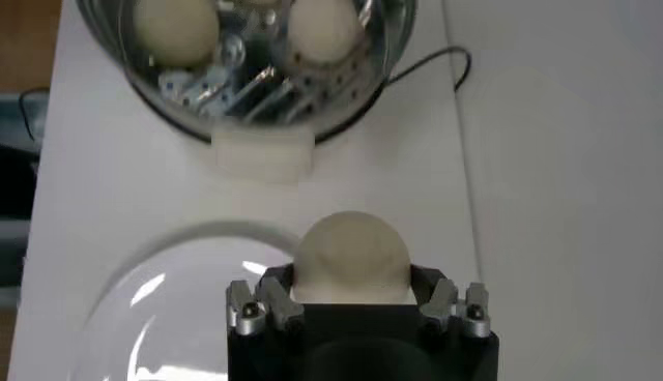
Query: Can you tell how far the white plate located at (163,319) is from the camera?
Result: Approx. 0.415 m
